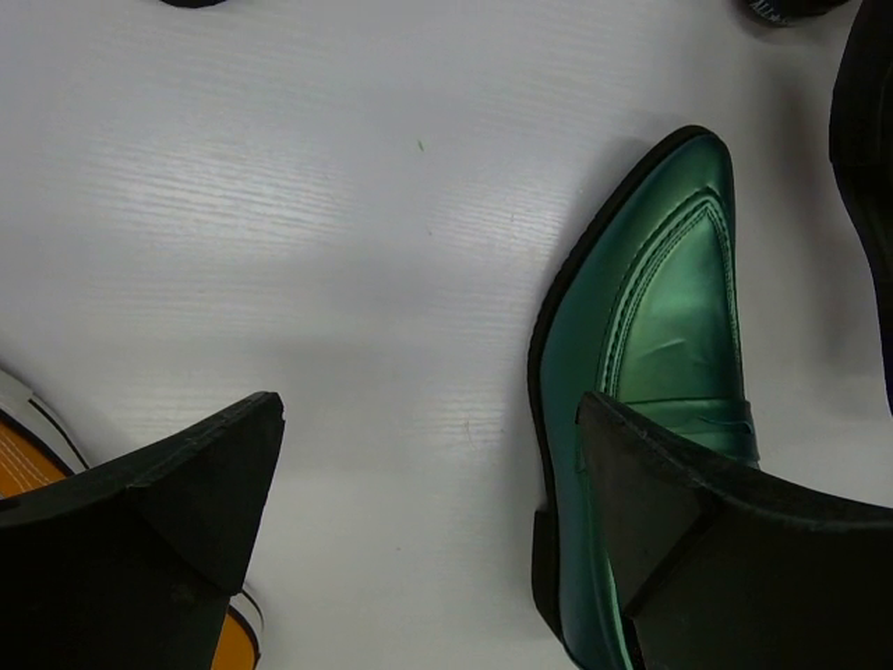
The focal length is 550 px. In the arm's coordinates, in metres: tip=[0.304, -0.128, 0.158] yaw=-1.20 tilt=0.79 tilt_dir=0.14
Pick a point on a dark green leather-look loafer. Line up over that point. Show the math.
Dark green leather-look loafer: at (636, 324)
Going straight down, the gripper lands at: (378, 339)
Gap right in the image ≈ 0.123 m
Gap up in the image ≈ 0.009 m
Image right, in the arm's axes = (cos(yaw), sin(yaw)) = (cos(-1.20), sin(-1.20)) = (0.362, -0.932)
Image up, in the arm's axes = (-sin(yaw), cos(yaw)) = (0.932, 0.362)
Move = gap right × image right + gap up × image up = 0.123 × (0.362, -0.932) + 0.009 × (0.932, 0.362) = (0.053, -0.111) m
New position = tip + move = (0.304, -0.128) + (0.053, -0.111) = (0.357, -0.239) m
Distance to move = √(0.053² + (-0.111)²) = 0.123 m
Lined up before moving (within 0.02 m)? 0.123 ≥ 0.02, so no
